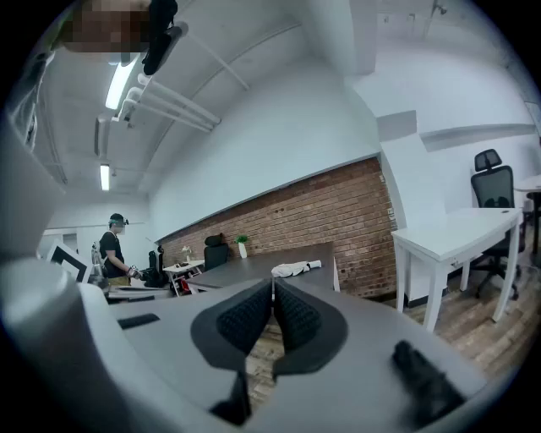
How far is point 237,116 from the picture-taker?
60.99 inches

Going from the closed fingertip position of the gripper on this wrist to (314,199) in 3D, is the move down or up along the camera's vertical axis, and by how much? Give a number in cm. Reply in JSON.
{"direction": "up", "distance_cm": 22.7}

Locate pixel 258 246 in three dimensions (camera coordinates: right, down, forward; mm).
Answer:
(-177, 382, 1576)

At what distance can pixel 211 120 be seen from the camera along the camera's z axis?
1.663 meters

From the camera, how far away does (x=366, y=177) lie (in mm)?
1023

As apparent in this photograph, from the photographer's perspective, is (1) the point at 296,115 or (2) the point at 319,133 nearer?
(2) the point at 319,133

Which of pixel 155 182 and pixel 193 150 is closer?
pixel 193 150

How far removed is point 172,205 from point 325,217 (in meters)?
3.047

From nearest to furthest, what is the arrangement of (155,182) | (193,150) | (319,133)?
(319,133) < (193,150) < (155,182)

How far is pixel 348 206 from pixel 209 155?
2.080 meters

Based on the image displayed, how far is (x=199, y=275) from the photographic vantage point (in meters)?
1.105

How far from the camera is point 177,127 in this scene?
1.825m

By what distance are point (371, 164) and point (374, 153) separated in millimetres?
142

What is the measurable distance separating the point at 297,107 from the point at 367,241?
157.5cm

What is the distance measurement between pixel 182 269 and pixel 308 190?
210.1 centimetres

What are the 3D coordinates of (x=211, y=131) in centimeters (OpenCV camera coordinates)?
(-102.5, -143.6, 181.3)

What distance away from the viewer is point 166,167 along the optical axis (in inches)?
106.58

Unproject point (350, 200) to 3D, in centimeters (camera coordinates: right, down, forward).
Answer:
(74.3, -15.5, 110.2)

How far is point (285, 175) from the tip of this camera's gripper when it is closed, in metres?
1.243

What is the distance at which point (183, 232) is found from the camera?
8.081 feet

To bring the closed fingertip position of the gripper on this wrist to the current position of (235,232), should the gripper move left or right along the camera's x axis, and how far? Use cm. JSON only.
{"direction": "left", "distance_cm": 51.0}

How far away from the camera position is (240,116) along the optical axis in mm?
1526

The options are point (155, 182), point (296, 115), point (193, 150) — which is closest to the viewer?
point (296, 115)

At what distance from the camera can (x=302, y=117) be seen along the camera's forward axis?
1.145 metres

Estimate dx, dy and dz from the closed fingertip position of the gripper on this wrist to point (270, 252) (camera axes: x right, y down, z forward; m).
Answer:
(-0.009, 0.371, 1.354)

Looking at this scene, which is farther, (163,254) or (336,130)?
(163,254)

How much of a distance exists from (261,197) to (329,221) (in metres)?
0.820
